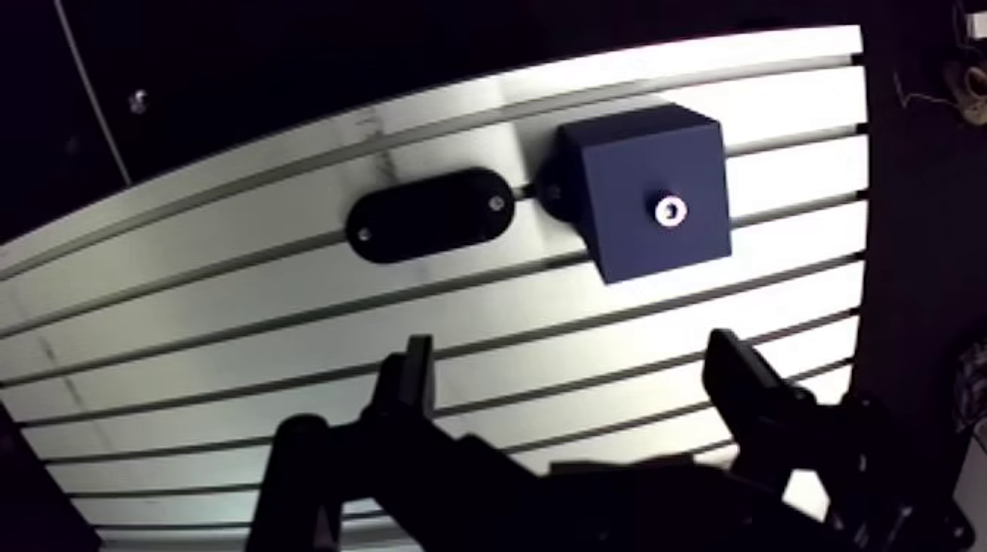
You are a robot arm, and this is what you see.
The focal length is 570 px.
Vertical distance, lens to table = 32.9 cm.
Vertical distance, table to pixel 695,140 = 6.9 cm.
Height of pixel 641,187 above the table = 6.9 cm.
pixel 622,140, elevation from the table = 6.9 cm.
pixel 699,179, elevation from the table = 7.0 cm.
